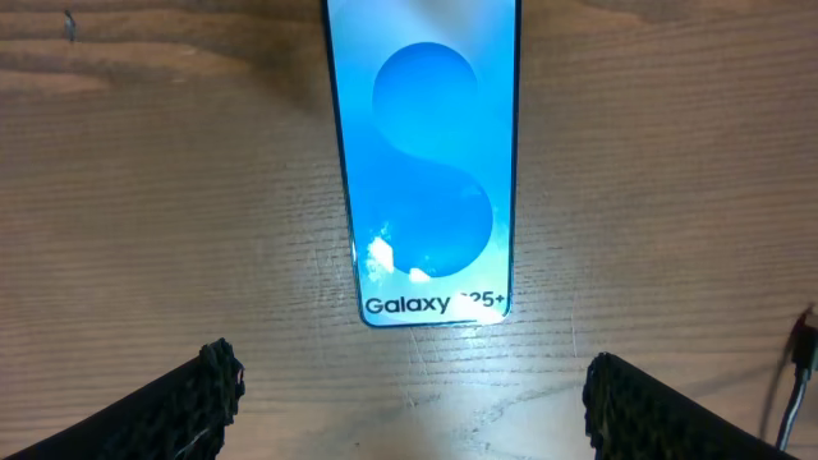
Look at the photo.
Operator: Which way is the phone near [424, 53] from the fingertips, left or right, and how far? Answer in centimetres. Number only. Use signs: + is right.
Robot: 0.6
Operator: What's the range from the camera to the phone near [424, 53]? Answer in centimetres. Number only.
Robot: 16.1
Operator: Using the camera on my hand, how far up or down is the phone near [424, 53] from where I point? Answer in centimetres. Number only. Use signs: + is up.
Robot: 6.3
